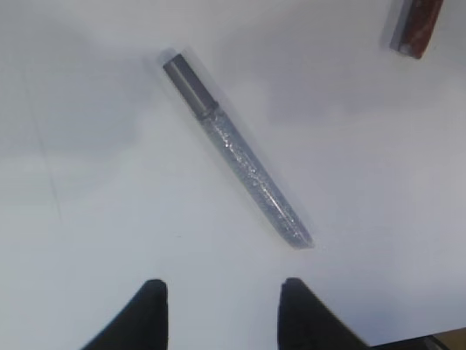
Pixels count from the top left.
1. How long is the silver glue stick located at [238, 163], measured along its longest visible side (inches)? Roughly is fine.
5 inches.
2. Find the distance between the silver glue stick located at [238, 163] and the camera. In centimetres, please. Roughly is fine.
23 centimetres.
